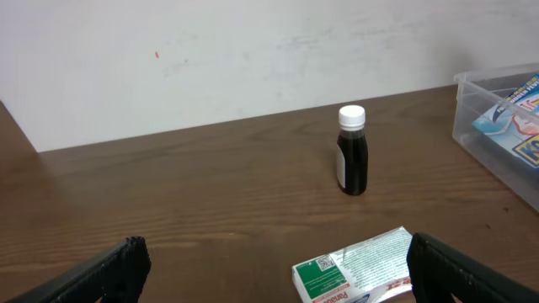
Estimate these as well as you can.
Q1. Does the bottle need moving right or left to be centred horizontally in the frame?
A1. Left.

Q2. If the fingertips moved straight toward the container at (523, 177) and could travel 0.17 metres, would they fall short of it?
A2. Yes.

